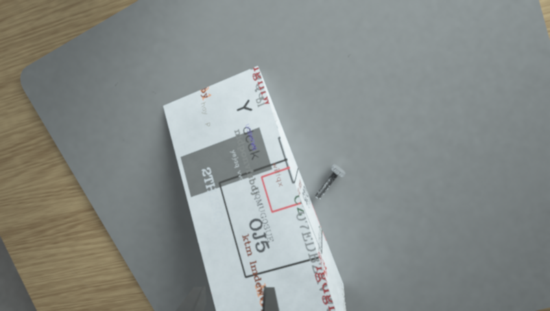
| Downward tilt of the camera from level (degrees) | 73 |
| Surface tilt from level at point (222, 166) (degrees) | 21 |
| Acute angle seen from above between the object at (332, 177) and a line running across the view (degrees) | 56 |
